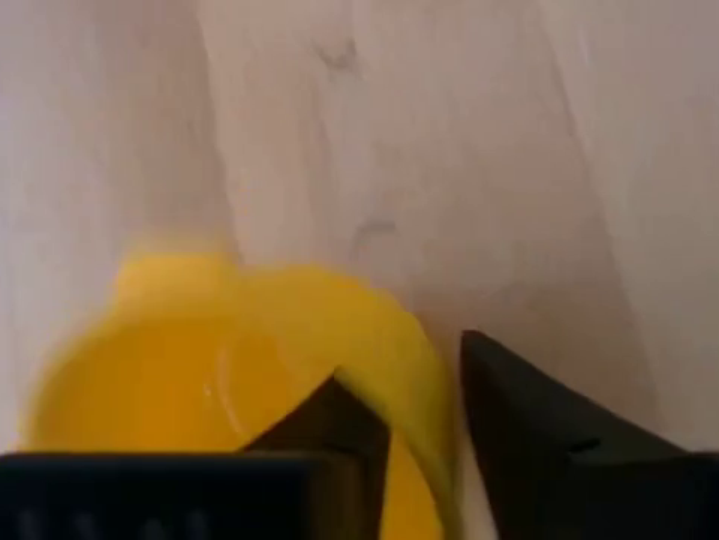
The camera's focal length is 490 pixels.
Query: Tell me which of point column 397, row 327 and point column 315, row 54 is more distant from the lens.
Result: point column 315, row 54
Query: Who's farther from the camera here, point column 237, row 134 or point column 297, row 386?
Result: point column 237, row 134
Query: Camera distance of point column 499, row 84?
Result: 11.5 centimetres
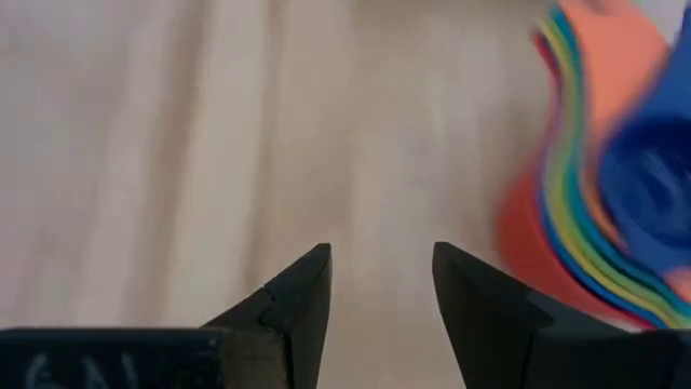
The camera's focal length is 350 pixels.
Query: Tell me which of point column 292, row 177 and point column 499, row 298 is more distant from the lens.
Result: point column 292, row 177
Query: Who's farther from the camera here, point column 165, row 62 or point column 387, row 211?
Result: point column 165, row 62
Query: Camera distance of point column 185, row 90?
Result: 20.5 centimetres
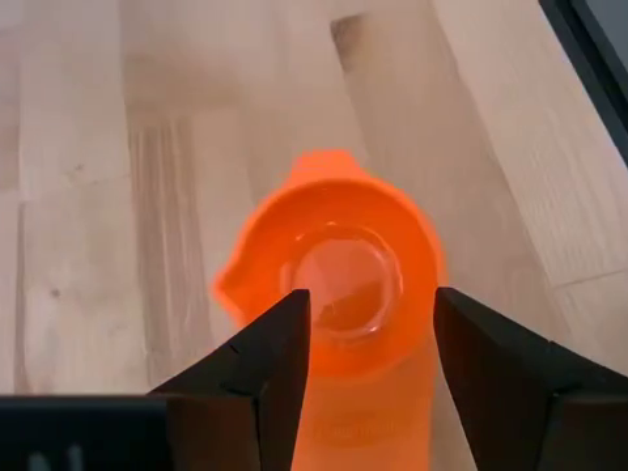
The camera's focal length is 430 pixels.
Query: Tell me which of point column 423, row 406 and point column 555, row 49 is more distant from the lens.
Result: point column 555, row 49
Query: Who's farther from the camera here, point column 228, row 359 or point column 0, row 224?
Result: point column 0, row 224
Query: Camera distance of point column 525, row 169?
Result: 15.9 centimetres
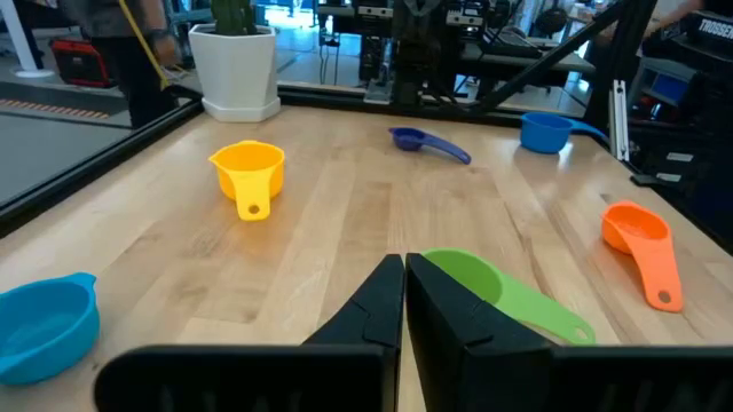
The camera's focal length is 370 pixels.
Query: Tell me which of point column 515, row 284 and point column 569, row 187 is more distant from the lens.
Result: point column 569, row 187
Query: Who's farther from the camera here, point column 408, row 371 or point column 173, row 235?
Result: point column 173, row 235
Query: Camera distance of point column 179, row 329?
Result: 27.1 centimetres
